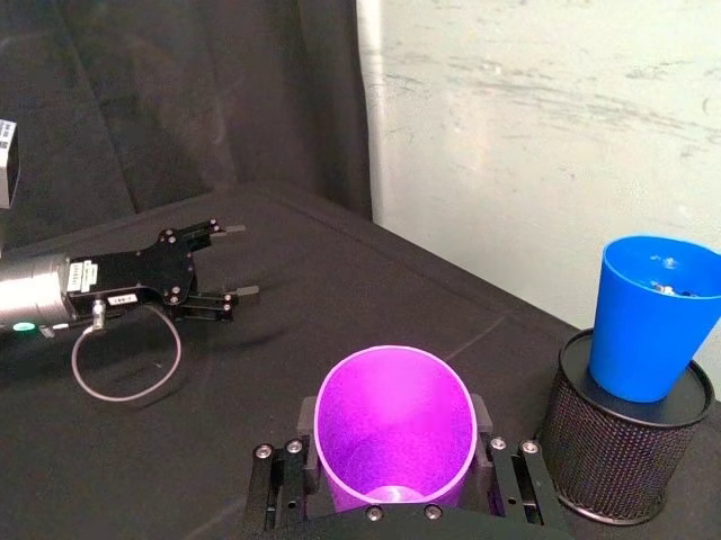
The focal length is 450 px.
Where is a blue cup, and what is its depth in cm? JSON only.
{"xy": [665, 342], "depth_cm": 22.0}
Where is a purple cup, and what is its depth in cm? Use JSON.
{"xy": [397, 433], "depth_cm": 17.3}
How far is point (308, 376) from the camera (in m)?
0.41
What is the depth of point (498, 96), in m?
0.73
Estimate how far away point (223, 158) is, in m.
0.82
